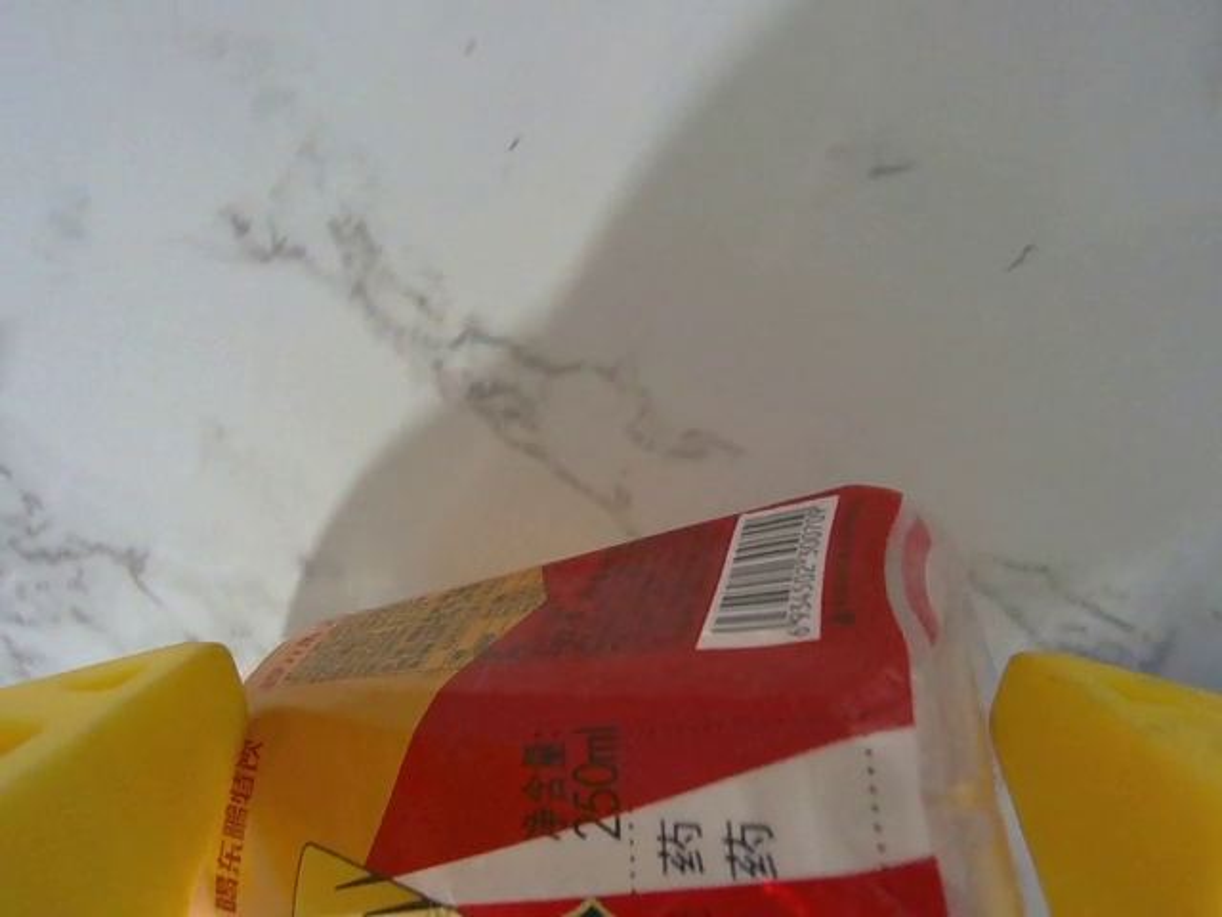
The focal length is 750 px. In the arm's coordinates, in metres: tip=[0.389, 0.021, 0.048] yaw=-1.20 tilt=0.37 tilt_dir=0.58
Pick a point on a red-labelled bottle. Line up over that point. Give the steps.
Red-labelled bottle: pixel (650, 726)
Spot straight below the gripper: (616, 688)
Offset right in the picture ~ 0.005 m
Offset up in the picture ~ 0.011 m (as if seen from straight overhead; perspective puts the point's pixel below the landing spot)
Picture right, in the arm's axes = (cos(yaw), sin(yaw)) = (cos(-1.20), sin(-1.20)) = (0.362, -0.932)
Picture up, in the arm's axes = (-sin(yaw), cos(yaw)) = (0.932, 0.362)
Move = offset right * picture right + offset up * picture up = 0.005 * (0.362, -0.932) + 0.011 * (0.932, 0.362) = (0.012, -0.001) m
New position = tip + move = (0.389, 0.021) + (0.012, -0.001) = (0.401, 0.020) m
Distance to move = sqrt(0.012**2 + (-0.001)**2) = 0.012 m
Lined up before the move (within 0.02 m)? 0.012 < 0.02, so yes
